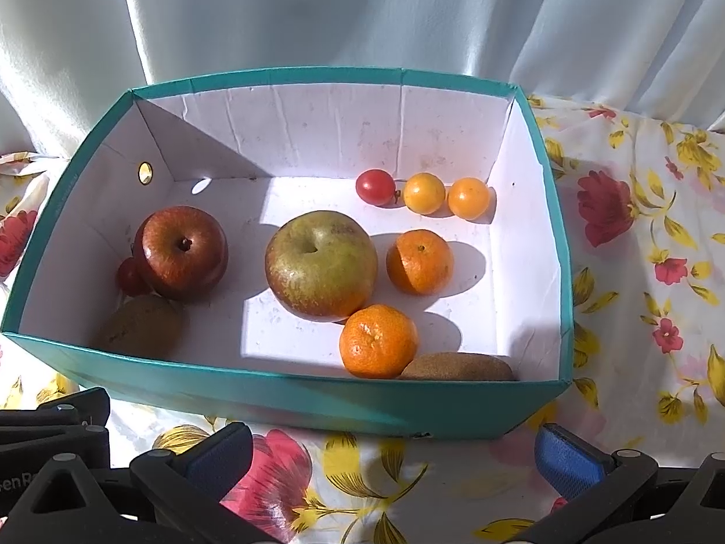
distance the teal box located at x=259, y=149 to the red cherry tomato located at x=375, y=186 (inches) ... 3.9
grip width for the red cherry tomato located at x=375, y=186 (inches) ... 1.2
the floral cloth located at x=713, y=325 z distance from camera (inches) ... 11.6
proximity winner the red cherry tomato located at x=375, y=186 vs the red apple located at x=181, y=249 ... red apple
